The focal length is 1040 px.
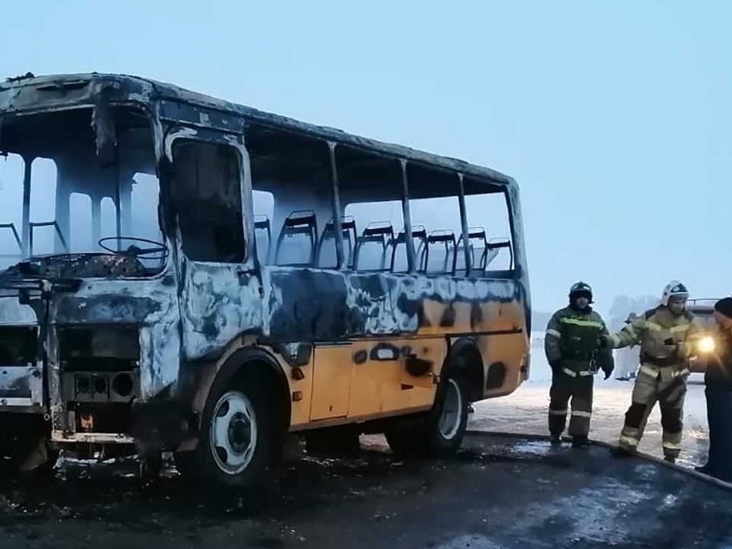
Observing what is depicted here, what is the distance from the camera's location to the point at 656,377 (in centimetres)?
1048

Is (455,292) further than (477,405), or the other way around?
(477,405)

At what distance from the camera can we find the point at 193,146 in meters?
6.92

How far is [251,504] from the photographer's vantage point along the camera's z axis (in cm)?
725

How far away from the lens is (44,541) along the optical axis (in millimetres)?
5880

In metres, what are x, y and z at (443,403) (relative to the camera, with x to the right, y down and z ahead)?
(0.75, 1.28, 10.39)

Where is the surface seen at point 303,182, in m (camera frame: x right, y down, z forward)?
(-0.52, -0.75, 8.52)

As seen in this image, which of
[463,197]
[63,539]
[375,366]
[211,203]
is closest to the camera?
[63,539]

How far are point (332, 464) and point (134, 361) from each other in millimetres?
3673

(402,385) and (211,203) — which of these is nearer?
(211,203)

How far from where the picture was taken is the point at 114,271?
6713mm

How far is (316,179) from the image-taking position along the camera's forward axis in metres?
8.61

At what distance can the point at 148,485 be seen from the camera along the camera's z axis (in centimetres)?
770

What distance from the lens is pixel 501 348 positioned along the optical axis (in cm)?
1145

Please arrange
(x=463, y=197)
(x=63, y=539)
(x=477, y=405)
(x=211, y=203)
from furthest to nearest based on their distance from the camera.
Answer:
(x=477, y=405) > (x=463, y=197) > (x=211, y=203) > (x=63, y=539)

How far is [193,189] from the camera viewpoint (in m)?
6.90

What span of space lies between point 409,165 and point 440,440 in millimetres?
2744

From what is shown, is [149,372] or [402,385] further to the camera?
[402,385]

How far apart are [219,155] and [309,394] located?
1.98 metres

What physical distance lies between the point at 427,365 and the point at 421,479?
1.24 meters

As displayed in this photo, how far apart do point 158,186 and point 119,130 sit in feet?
1.66

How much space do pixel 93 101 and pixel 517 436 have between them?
7.08 m

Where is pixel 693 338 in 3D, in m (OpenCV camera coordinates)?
(3.19, 0.64, 10.53)
